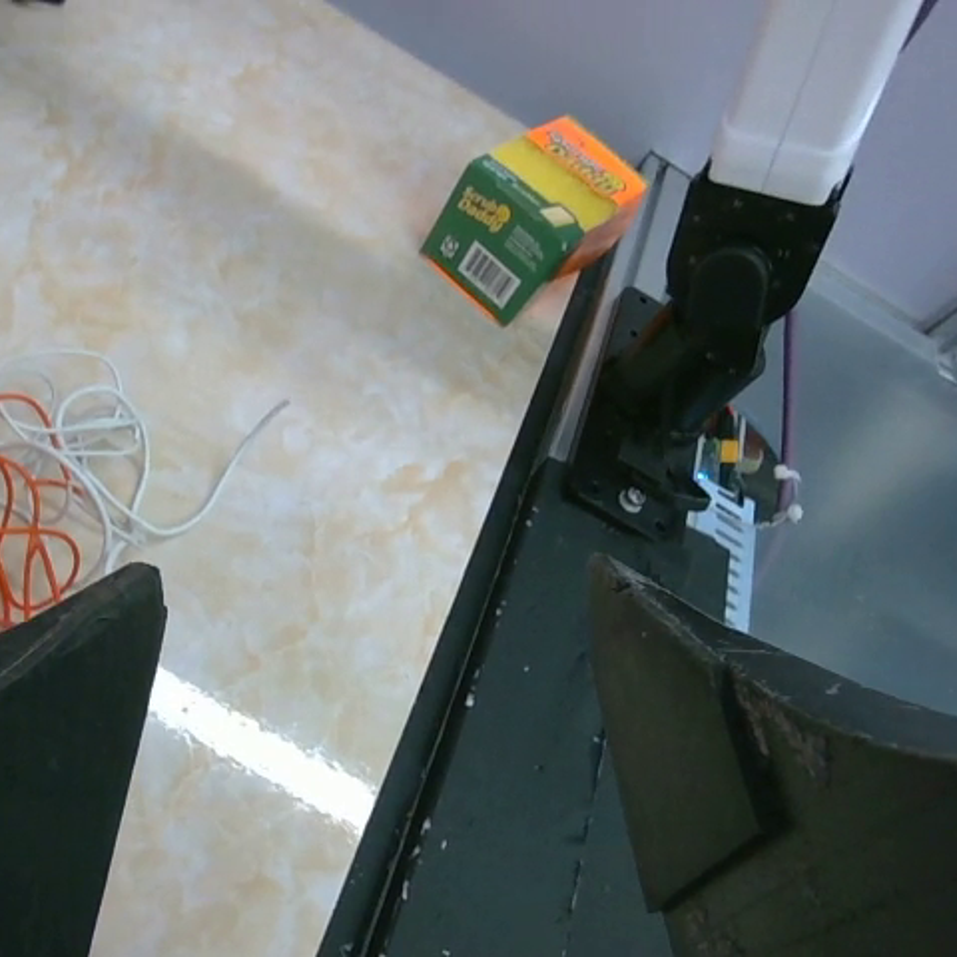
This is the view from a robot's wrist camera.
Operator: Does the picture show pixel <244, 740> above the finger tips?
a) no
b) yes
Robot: a)
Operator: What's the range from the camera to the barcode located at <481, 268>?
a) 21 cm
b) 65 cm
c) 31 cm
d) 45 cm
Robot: d)
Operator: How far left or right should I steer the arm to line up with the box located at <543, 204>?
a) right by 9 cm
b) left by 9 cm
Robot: a)
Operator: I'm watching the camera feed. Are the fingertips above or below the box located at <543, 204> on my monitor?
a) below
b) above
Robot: a)
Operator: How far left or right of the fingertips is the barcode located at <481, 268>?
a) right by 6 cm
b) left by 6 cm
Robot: a)
